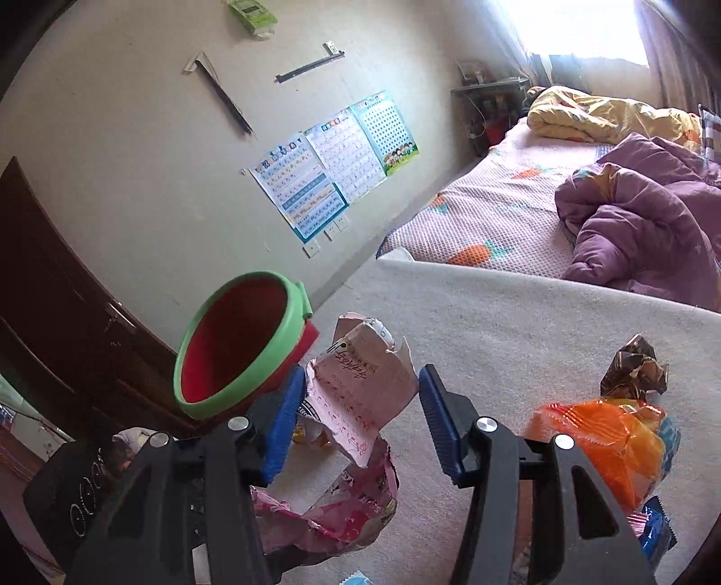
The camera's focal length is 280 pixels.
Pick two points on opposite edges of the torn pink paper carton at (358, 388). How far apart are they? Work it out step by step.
Physical size: about 4.8 cm
Edges: (314, 358), (397, 415)
Size in pixels = sqrt((397 - 314)^2 + (415 - 358)^2) = 101 px
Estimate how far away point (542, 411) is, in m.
0.163
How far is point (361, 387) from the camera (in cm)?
12.1
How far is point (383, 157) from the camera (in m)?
1.715
